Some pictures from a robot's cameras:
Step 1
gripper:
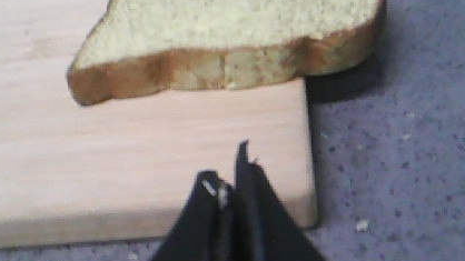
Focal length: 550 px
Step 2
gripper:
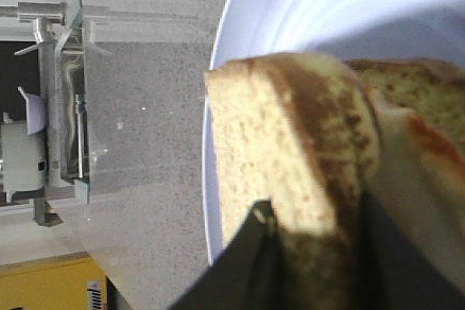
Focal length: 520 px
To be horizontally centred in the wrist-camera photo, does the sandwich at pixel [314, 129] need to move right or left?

left

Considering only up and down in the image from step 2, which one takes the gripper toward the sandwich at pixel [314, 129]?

up

